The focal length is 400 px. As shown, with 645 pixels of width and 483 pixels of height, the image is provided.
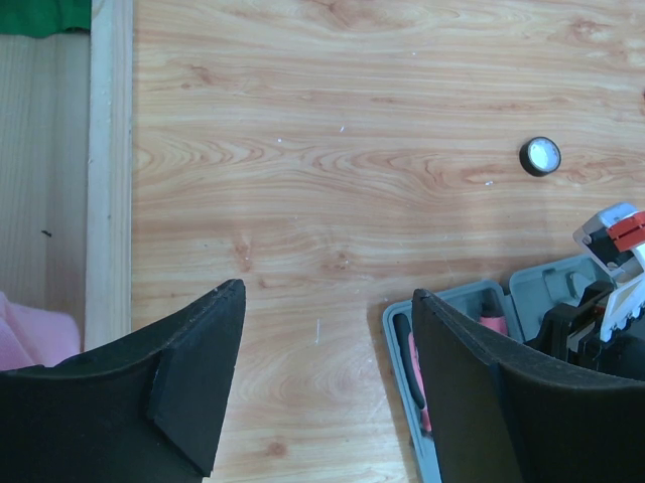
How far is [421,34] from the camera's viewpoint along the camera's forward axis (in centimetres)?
43.5

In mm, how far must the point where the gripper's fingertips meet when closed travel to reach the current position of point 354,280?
223

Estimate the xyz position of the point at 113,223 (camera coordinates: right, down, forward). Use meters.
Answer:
(-0.164, -0.016, 0.298)

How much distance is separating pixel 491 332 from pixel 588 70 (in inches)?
20.25

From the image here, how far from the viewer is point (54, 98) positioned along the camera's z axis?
346 millimetres

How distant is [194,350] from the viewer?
9.5cm

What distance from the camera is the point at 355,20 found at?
16.63 inches

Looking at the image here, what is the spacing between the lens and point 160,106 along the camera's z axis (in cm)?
36.8

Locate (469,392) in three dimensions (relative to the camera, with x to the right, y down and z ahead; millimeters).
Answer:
(31, 33, 86)

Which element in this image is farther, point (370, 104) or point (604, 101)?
point (604, 101)

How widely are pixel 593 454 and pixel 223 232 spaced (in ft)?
1.098

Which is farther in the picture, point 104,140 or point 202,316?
point 104,140

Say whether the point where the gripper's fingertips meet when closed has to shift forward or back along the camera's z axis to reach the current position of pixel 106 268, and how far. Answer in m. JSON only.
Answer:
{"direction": "forward", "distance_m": 0.136}

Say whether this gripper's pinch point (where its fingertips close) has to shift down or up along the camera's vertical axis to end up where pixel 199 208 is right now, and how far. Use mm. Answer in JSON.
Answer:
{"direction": "up", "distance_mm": 51}

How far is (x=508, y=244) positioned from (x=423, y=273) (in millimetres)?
100

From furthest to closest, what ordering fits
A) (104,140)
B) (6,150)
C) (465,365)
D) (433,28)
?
(433,28)
(6,150)
(104,140)
(465,365)

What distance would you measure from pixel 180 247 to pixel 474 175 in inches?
11.86

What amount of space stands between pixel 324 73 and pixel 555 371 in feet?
1.282

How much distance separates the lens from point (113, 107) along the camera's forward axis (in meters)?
0.309

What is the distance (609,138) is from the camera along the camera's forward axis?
0.455m

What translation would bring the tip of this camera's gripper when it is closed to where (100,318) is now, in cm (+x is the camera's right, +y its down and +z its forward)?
(-16.2, 3.4, 12.9)

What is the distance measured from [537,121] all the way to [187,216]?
1.283 ft

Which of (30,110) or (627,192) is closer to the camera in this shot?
(30,110)

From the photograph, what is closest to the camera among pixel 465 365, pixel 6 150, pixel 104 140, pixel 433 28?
pixel 465 365

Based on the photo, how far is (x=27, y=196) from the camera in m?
0.328

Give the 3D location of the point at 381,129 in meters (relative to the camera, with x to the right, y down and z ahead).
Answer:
(0.054, -0.119, 0.404)

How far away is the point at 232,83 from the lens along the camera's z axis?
1.262 feet
